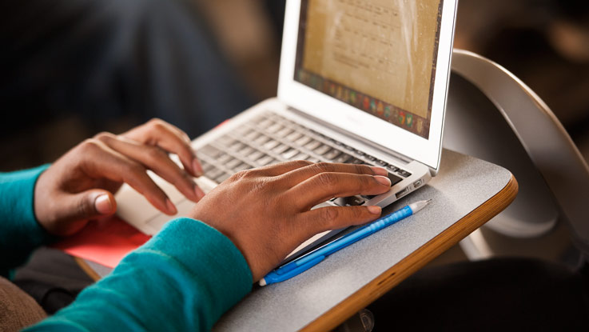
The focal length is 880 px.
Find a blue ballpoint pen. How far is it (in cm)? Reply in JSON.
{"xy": [339, 244], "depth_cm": 62.9}
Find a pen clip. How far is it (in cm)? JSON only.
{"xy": [302, 267], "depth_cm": 61.9}
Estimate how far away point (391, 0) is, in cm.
68.9
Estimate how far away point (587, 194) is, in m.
0.709
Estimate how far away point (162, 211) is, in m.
0.729
